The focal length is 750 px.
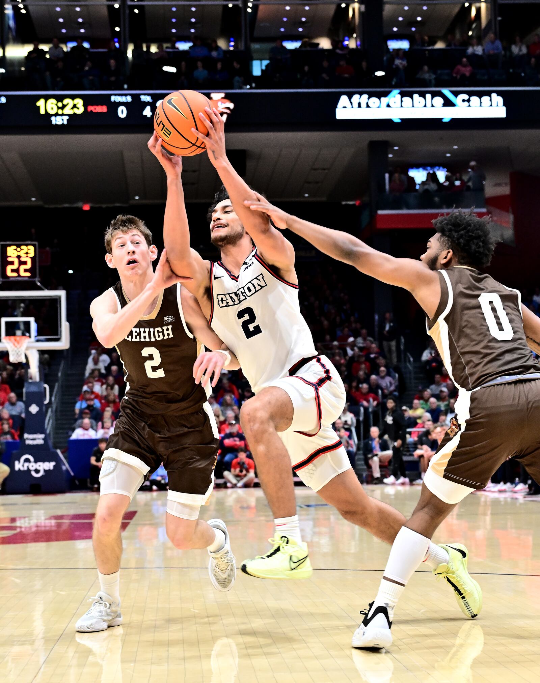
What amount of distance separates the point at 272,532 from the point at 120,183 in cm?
2070

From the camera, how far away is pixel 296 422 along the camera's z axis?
4203 millimetres

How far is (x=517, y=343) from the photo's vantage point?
13.1ft

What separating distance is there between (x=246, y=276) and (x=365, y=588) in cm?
240

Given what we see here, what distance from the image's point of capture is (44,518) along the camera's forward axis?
1020 cm

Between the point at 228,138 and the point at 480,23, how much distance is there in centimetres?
966

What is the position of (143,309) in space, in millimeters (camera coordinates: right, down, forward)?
(-703, -180, 4184)

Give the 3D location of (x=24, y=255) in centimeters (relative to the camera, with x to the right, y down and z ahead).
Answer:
(-435, -153, 1329)

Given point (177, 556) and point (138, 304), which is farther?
point (177, 556)

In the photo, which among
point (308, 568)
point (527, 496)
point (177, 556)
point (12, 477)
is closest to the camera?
point (308, 568)

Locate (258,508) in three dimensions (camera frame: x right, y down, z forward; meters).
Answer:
(-0.17, 2.43, 10.92)

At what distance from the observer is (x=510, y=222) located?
2445 cm

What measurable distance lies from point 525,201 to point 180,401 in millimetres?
24328

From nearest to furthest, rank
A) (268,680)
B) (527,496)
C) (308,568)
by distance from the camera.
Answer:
(268,680) < (308,568) < (527,496)

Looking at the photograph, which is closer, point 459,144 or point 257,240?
point 257,240

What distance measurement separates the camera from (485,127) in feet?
71.9

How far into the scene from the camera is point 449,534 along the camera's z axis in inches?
309

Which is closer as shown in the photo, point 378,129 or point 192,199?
point 378,129

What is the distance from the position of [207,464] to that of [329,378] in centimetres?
92

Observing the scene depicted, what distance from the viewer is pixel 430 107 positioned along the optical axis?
2136 cm

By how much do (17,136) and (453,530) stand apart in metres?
17.9

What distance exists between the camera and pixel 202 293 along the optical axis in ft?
15.4

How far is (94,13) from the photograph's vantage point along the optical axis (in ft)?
80.2
